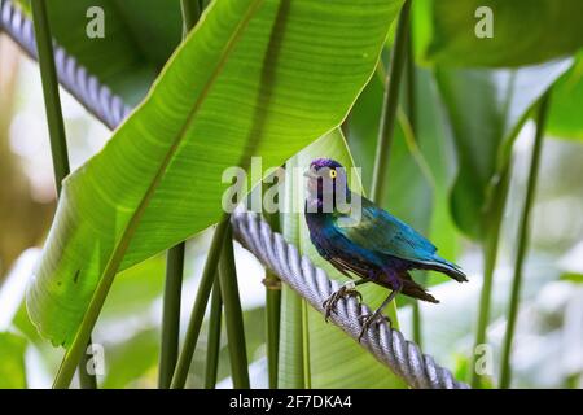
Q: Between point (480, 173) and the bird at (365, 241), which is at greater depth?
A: point (480, 173)
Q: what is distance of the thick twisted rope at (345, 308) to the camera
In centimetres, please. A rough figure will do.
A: about 129cm
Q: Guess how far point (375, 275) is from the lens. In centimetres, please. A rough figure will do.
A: about 127cm
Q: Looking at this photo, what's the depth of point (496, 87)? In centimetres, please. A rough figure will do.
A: about 186cm
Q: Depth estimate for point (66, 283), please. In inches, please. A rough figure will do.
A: about 48in
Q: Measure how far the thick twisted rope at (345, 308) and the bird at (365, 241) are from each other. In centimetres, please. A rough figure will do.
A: about 8cm
